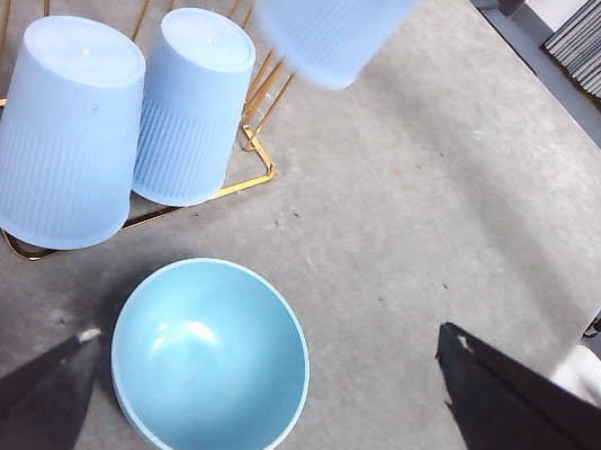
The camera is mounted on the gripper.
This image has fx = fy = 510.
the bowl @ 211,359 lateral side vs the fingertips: Left
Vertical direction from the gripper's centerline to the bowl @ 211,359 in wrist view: Down
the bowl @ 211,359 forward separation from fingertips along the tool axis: 181 mm
